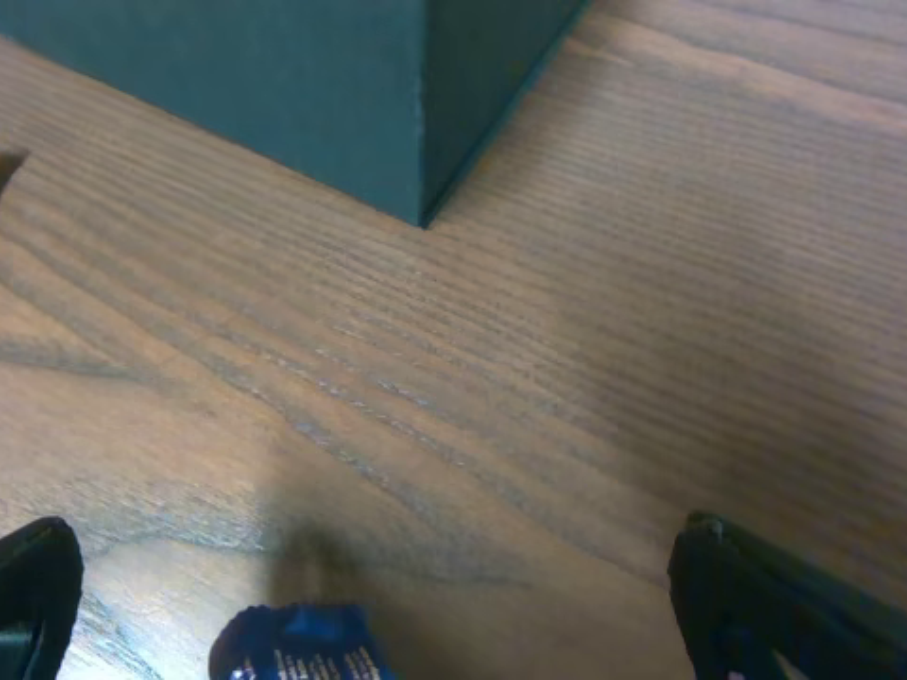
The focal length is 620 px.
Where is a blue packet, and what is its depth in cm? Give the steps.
Pixel: (303, 641)
Endpoints: (218, 642), (373, 642)
Apparent size = 373 - 218 = 155 px
Physical size ≈ 3.1 cm
Distance = focal length · physical size / apparent size = 620 · 3.1 / 155 = 12.4 cm
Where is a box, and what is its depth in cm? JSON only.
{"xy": [365, 87], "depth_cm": 15.5}
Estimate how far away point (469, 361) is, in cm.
16.6
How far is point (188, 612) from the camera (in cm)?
14.1
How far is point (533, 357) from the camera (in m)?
0.166
